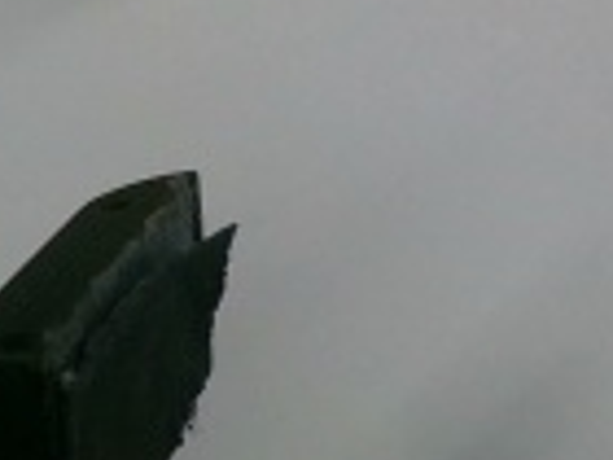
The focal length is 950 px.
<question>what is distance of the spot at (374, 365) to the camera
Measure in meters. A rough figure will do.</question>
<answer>0.19 m</answer>
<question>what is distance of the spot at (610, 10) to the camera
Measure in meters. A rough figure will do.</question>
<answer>0.25 m</answer>
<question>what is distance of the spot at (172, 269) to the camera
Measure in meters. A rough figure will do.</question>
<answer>0.09 m</answer>
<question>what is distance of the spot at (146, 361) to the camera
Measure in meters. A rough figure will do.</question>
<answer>0.09 m</answer>
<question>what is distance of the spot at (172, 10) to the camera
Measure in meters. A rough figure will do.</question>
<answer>0.24 m</answer>
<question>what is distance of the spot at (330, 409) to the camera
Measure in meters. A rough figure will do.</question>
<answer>0.18 m</answer>
